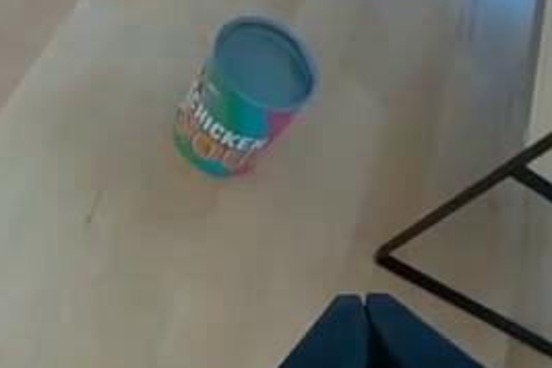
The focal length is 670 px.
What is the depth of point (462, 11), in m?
0.64
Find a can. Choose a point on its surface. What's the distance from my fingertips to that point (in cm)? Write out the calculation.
Where the fingertips would meet: pixel (357, 323), depth: about 11.0 cm
Can: pixel (255, 85), depth: about 38.3 cm
Forward = object depth - fingertip depth = 38.3 - 11.0 = 27.3 cm
Right of the fingertips: about -3.3 cm
Down from the fingertips: about -8.8 cm
Straight-line distance = sqrt(forward^2 + right^2 + down^2) = sqrt(27.3^2 + (-3.3)^2 + (-8.8)^2) = 28.9 cm
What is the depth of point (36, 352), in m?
0.35
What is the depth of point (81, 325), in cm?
36.2
